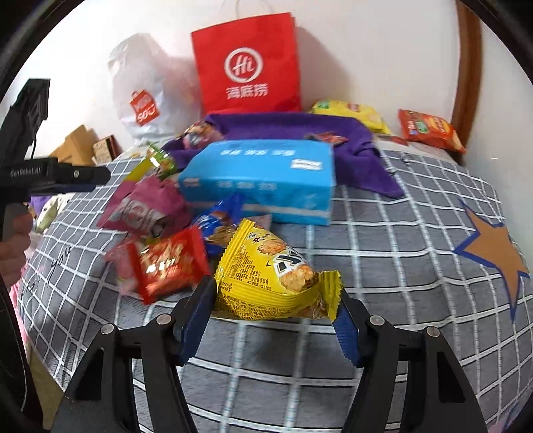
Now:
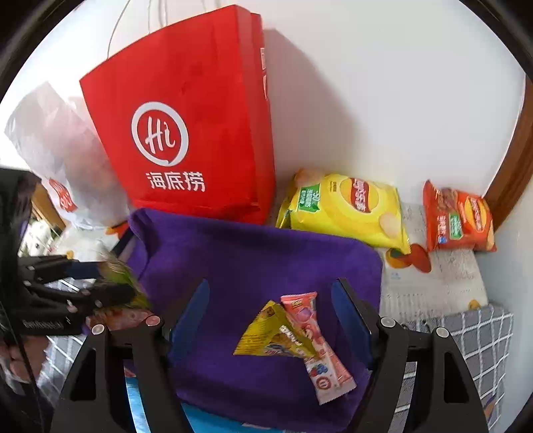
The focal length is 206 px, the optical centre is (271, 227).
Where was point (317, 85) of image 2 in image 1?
[323, 53]
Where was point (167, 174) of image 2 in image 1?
[242, 87]
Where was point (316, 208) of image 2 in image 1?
[328, 107]
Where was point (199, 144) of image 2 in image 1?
[267, 69]
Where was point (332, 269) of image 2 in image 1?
[341, 130]
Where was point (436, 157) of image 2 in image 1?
[401, 91]
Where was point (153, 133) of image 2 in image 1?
[240, 64]
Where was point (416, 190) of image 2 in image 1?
[394, 115]
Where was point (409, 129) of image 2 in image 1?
[378, 74]
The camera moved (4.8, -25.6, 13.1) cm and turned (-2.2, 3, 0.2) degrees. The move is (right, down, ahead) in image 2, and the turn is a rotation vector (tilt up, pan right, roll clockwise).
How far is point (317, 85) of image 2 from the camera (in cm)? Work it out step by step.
Match in image 1: (323, 53)
Lens distortion: too large to triangulate
Depth by eye: about 21.5 cm
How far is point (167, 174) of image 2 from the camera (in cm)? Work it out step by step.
Match in image 1: (242, 87)
Lens distortion: too large to triangulate
Depth by eye: about 22.9 cm
